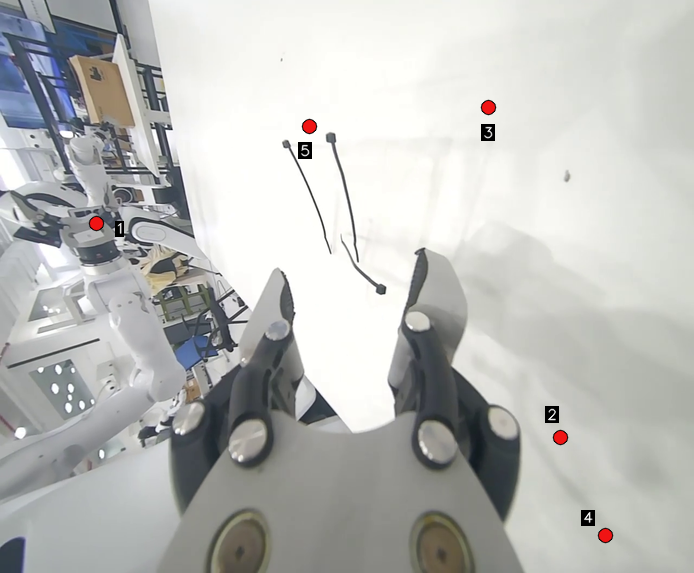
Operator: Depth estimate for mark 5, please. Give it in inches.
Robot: 8.3 inches
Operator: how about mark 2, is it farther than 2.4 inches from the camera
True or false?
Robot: true
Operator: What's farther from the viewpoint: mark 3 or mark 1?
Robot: mark 1
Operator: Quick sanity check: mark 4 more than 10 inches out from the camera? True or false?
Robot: false
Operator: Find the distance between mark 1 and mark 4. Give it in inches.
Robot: 29.5 inches
